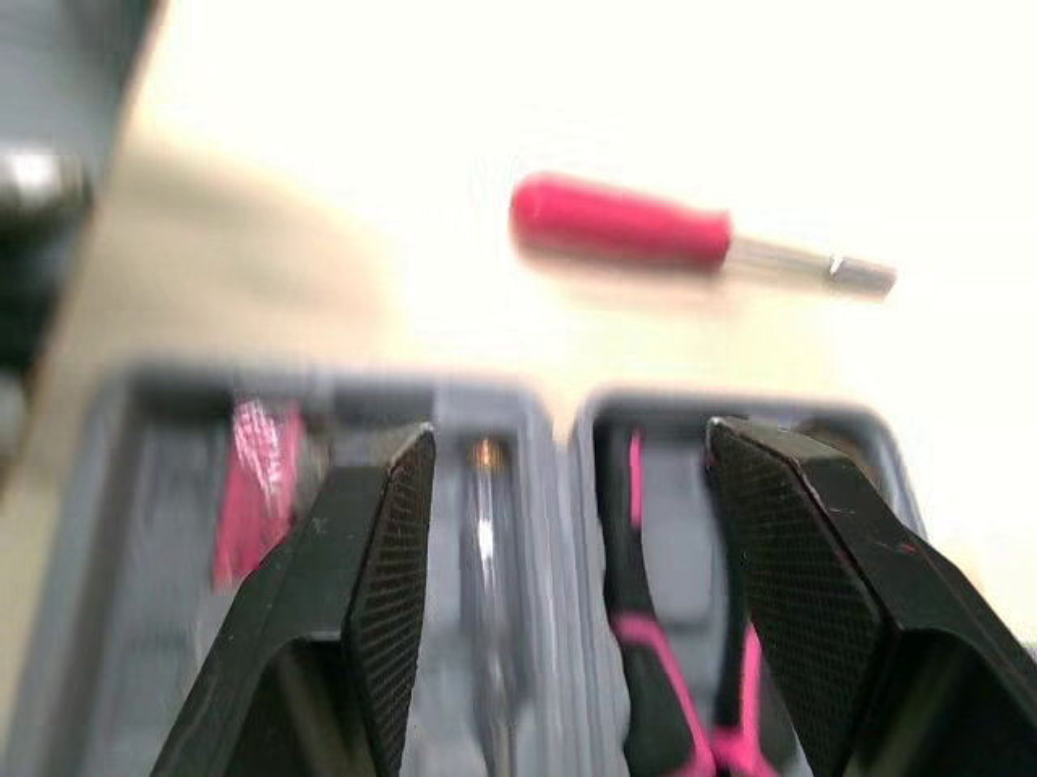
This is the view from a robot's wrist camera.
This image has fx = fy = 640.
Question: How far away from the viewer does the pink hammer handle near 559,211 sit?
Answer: It's 22.9cm away.

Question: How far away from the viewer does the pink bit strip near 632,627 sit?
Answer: It's 17.2cm away.

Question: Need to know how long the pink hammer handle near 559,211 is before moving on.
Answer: 8.7cm end to end.

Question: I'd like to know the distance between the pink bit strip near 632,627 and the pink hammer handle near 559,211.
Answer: It comes to 14.2cm.

